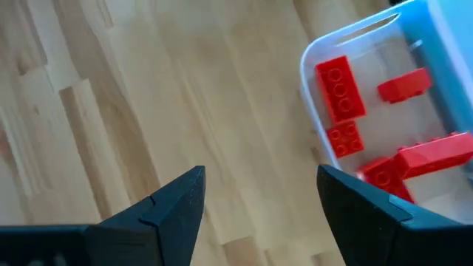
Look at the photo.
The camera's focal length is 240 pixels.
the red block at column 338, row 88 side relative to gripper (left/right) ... right
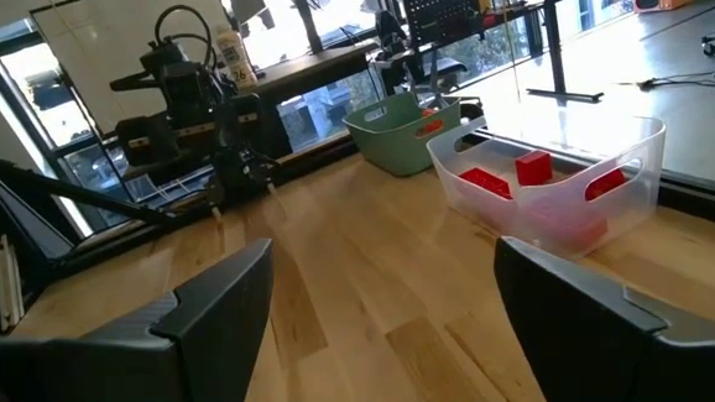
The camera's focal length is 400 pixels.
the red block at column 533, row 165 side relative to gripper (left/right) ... right
